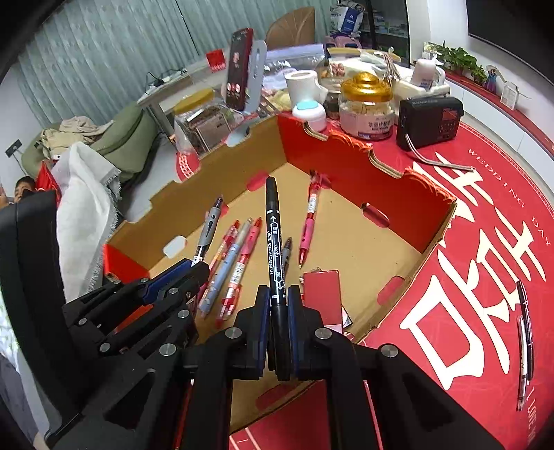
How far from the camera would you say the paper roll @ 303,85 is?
~12.9 in

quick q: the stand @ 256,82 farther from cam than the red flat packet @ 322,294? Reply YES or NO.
YES

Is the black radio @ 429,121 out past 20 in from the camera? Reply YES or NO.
NO

